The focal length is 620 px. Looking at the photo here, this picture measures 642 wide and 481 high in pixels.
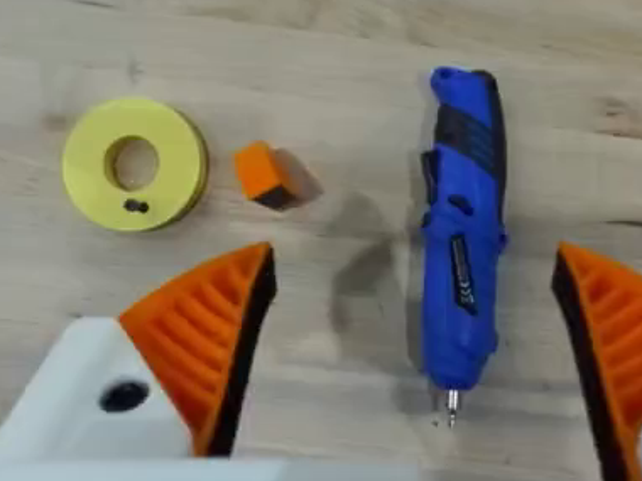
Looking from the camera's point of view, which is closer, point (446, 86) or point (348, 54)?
point (446, 86)

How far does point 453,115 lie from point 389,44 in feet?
0.257

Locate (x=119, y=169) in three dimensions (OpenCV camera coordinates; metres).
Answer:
(-0.135, -0.049, 0.437)

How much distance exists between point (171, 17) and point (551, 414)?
0.377 metres

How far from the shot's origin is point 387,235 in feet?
1.379

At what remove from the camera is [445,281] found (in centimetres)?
37.5

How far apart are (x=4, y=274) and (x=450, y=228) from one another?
0.300 m

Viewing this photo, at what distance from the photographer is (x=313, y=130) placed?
426mm

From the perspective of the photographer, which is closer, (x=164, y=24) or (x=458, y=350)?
(x=458, y=350)

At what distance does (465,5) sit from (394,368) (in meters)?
0.256

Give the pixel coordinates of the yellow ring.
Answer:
[134, 164]

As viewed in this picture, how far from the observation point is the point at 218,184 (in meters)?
0.432

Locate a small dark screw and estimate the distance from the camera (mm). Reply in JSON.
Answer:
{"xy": [139, 206], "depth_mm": 414}

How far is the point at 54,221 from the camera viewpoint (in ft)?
1.449

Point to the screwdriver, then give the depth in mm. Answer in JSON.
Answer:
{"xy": [460, 220], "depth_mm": 376}

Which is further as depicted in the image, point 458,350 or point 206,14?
point 206,14

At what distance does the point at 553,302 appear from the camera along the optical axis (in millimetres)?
409

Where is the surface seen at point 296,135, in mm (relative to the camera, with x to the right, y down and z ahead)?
(-16, -72, 427)

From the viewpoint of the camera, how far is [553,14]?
0.411 meters

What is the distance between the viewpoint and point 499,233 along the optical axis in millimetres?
380
